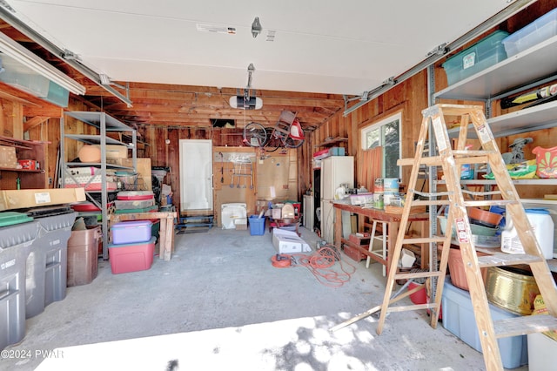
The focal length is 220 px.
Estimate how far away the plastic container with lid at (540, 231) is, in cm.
127.4
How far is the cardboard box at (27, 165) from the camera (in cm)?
252.9
